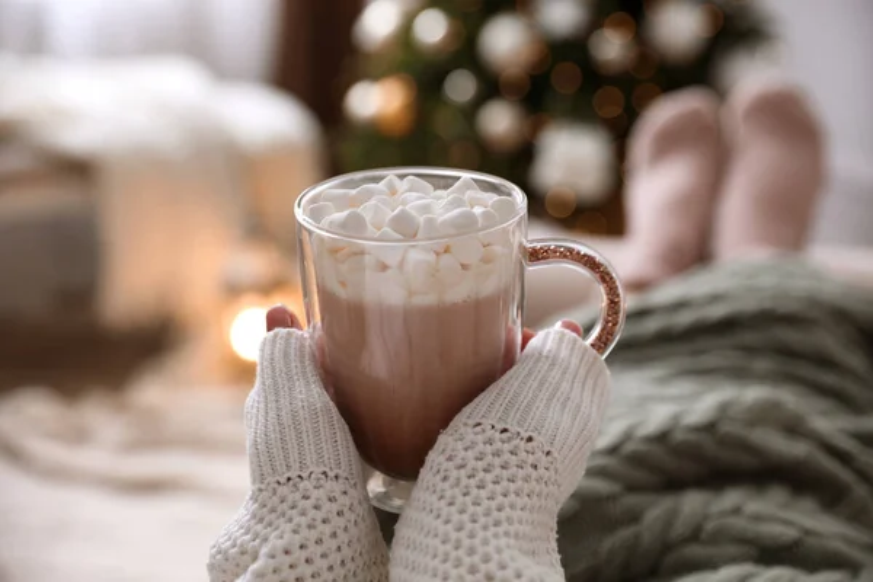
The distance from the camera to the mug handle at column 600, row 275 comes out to 60.0 centimeters.
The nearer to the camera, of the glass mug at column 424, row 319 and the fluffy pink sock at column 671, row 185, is the glass mug.
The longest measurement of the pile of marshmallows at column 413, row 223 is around 7.4 centimeters.
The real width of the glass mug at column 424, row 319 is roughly 10.2 centimeters.
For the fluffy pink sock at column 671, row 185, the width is 8.0 centimeters.
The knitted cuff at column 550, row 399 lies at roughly 56.7 centimeters from the camera.
